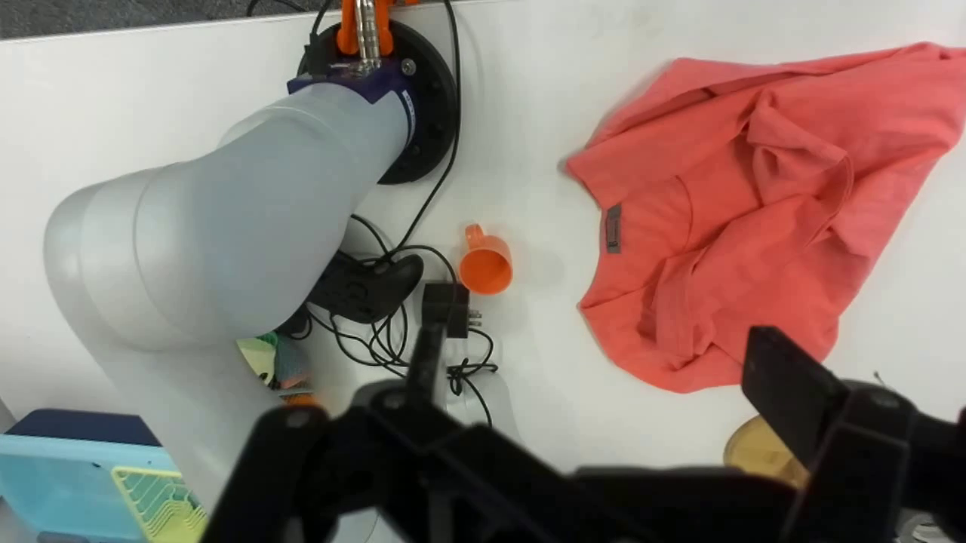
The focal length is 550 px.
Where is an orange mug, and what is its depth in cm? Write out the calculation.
Position in the image: (485, 269)
Edges: (481, 295), (491, 235)
Apparent size = sqrt((491 - 481)**2 + (295 - 235)**2) = 61 px
True size ~ 6.7 cm
Depth = focal length * true size / apparent size = 550 * 6.7 / 61 = 60.4 cm
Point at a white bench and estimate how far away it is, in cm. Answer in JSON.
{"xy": [552, 98], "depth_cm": 52.6}
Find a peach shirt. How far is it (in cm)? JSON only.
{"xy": [754, 219], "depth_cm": 52.6}
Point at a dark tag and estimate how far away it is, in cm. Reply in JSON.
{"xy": [613, 229], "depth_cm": 57.8}
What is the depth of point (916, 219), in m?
0.53
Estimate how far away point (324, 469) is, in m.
0.11
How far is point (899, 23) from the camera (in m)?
0.45
